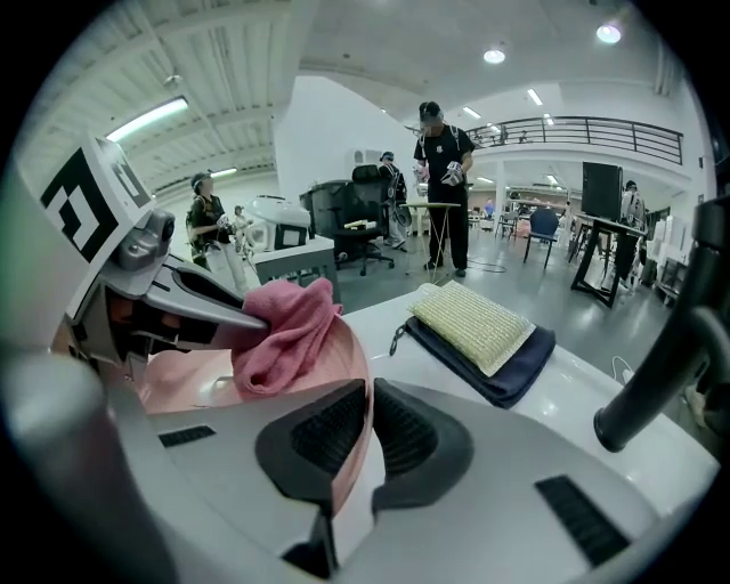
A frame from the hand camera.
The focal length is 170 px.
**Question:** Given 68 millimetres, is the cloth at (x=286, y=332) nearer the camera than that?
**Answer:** no

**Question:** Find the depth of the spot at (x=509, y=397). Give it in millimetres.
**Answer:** It's about 104 millimetres away.

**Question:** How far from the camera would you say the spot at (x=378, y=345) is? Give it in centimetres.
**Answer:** About 19.4 centimetres from the camera.

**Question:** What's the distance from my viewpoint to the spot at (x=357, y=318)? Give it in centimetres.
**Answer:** I'd say 24.1 centimetres.

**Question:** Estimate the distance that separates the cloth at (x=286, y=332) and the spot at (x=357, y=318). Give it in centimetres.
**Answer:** Around 11.1 centimetres.

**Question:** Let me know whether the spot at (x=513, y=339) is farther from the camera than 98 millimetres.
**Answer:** yes

